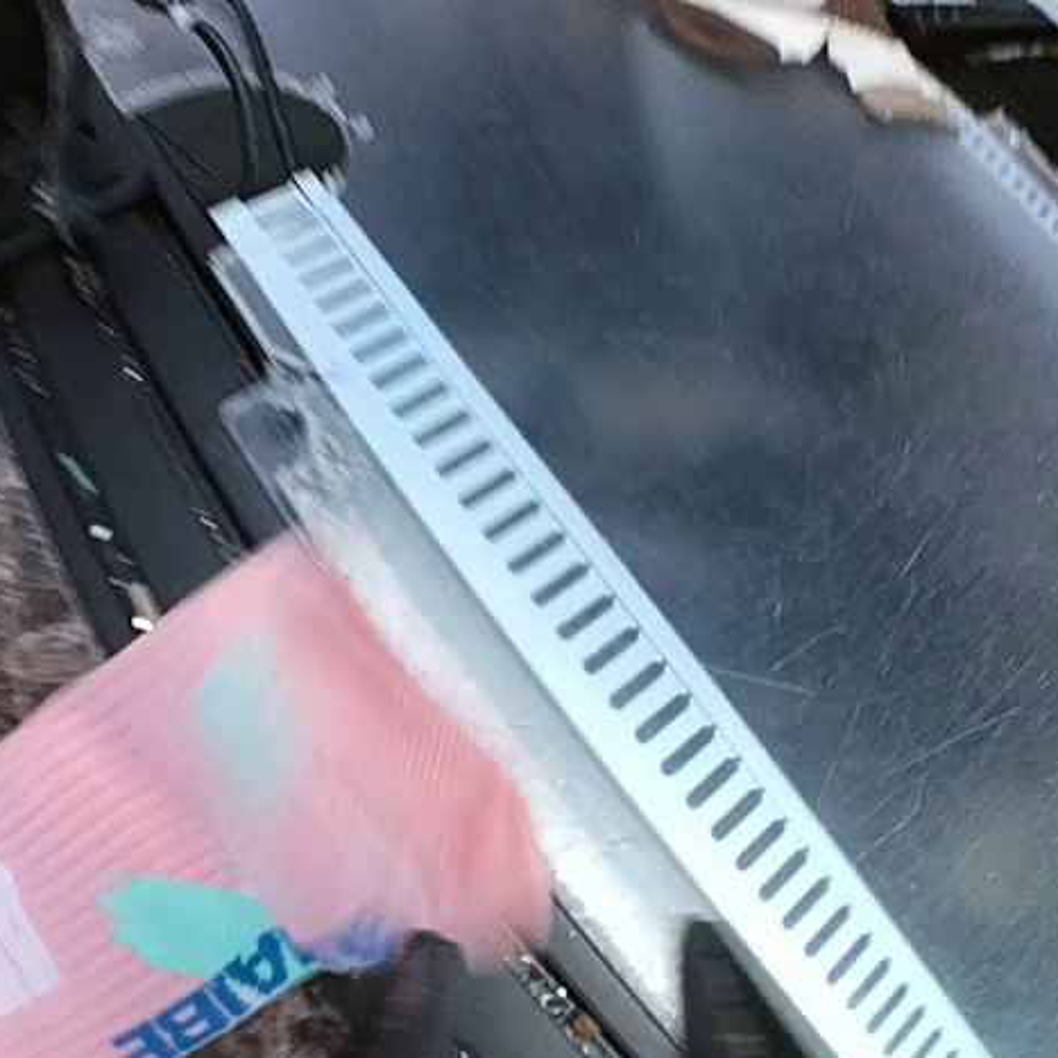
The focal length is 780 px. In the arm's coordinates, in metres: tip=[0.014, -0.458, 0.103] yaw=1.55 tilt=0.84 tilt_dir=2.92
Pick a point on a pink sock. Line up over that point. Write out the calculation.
Pink sock: pixel (75, 911)
Spot straight below the gripper: (484, 917)
Error right in the image ≈ -0.098 m
Error up in the image ≈ -0.007 m
Image right, in the arm's axes = (cos(yaw), sin(yaw)) = (cos(1.55), sin(1.55)) = (0.021, 1.000)
Image up, in the arm's axes = (-sin(yaw), cos(yaw)) = (-1.000, 0.021)
Move = error right × image right + error up × image up = -0.098 × (0.021, 1.000) + (-0.007) × (-1.000, 0.021) = (0.005, -0.098) m
Target = tip + move = (0.014, -0.458) + (0.005, -0.098) = (0.019, -0.556) m
Distance to move = √(0.005² + (-0.098)²) = 0.098 m
Already lined up (within 0.02 m)? 0.098 ≥ 0.02, so no
